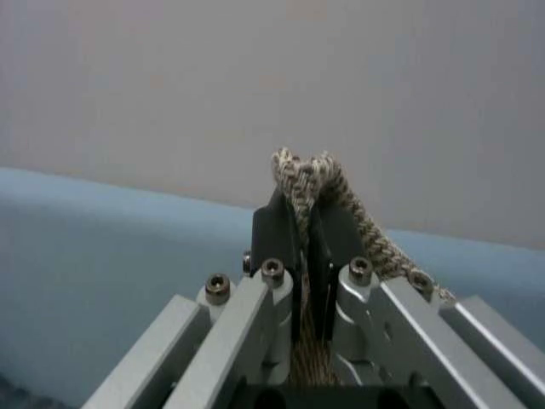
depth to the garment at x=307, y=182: 0.12 meters
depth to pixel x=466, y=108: 0.46 meters
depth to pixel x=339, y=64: 0.48 meters
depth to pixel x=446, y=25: 0.44 meters
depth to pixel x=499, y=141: 0.46 meters
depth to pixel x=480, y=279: 0.44 meters
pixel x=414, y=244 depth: 0.48 meters
